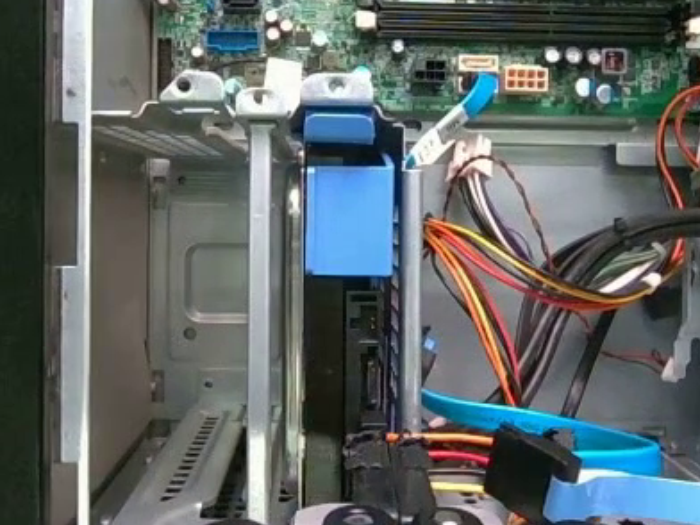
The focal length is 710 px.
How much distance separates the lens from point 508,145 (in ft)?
1.041

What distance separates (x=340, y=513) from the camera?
11.9 cm

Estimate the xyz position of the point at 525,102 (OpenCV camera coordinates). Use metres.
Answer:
(0.077, -0.070, 0.307)

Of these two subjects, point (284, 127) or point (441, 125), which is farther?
point (441, 125)

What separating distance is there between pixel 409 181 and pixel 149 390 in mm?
185

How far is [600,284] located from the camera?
0.968ft

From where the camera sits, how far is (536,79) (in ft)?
0.966

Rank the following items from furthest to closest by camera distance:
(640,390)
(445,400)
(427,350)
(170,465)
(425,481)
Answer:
(640,390)
(427,350)
(170,465)
(445,400)
(425,481)

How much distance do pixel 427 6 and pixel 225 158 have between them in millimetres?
108

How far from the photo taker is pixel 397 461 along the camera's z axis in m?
0.154

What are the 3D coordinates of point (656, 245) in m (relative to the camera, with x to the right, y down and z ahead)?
(0.131, -0.007, 0.303)

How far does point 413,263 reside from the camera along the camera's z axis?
0.179 meters

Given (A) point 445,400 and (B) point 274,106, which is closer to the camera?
(B) point 274,106

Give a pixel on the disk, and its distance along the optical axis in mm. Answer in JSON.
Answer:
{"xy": [347, 293], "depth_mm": 173}

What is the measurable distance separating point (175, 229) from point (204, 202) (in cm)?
1.8

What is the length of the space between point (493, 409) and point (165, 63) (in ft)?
0.641

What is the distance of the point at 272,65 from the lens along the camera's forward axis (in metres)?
0.256

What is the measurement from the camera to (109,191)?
0.253 metres
